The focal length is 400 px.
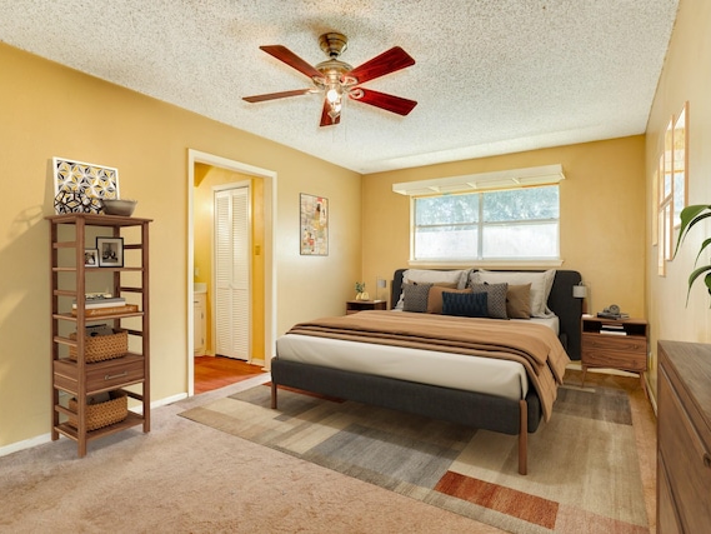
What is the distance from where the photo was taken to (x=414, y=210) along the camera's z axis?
224 inches

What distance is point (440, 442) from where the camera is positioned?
2686 millimetres

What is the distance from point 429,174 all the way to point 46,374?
15.1 ft

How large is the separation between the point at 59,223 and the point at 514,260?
4.50 meters

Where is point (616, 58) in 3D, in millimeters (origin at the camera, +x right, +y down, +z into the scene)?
(1752, -1399, 2655)

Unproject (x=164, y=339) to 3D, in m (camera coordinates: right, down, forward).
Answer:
(-1.65, 0.63, 3.49)

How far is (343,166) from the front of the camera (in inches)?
222

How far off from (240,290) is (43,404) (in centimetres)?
240

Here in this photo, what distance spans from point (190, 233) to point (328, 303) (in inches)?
86.1

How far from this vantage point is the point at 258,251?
479 cm

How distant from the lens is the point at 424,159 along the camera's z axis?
17.0 ft

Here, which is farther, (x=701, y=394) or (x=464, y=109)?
(x=464, y=109)

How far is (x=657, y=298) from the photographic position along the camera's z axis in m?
3.11

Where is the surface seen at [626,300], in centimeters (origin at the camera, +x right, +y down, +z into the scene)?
(292, 36, 427)

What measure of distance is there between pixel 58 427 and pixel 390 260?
13.6ft

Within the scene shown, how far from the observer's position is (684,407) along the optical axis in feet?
2.74

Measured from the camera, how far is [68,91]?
2886 millimetres

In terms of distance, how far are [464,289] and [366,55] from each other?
105 inches

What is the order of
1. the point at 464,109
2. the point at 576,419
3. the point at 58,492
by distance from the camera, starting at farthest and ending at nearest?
1. the point at 464,109
2. the point at 576,419
3. the point at 58,492

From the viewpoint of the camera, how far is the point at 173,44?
8.42ft

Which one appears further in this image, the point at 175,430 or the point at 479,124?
the point at 479,124

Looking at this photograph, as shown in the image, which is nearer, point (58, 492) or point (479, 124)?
point (58, 492)

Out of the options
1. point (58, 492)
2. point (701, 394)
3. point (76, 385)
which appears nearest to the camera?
point (701, 394)
